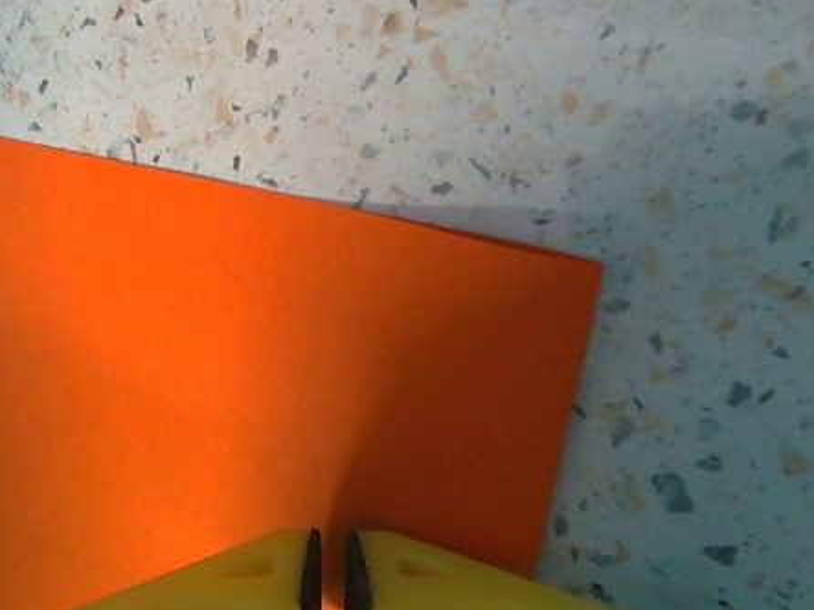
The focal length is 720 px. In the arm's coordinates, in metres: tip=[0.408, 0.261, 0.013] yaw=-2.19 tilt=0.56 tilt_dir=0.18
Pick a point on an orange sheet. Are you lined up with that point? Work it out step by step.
Orange sheet: at (197, 364)
Spot straight below the gripper: (338, 561)
Gap right in the image ≈ -0.021 m
Gap up in the image ≈ 0.024 m
Image right, in the arm's axes = (cos(yaw), sin(yaw)) = (cos(-2.19), sin(-2.19)) = (-0.580, -0.814)
Image up, in the arm's axes = (-sin(yaw), cos(yaw)) = (0.814, -0.580)
Move = gap right × image right + gap up × image up = -0.021 × (-0.580, -0.814) + 0.024 × (0.814, -0.580) = (0.032, 0.003) m
Goal = tip + move = (0.408, 0.261) + (0.032, 0.003) = (0.440, 0.264) m
Distance to move = √(0.032² + 0.003²) = 0.032 m
Lined up (within 0.02 m)? 0.032 ≥ 0.02, so no
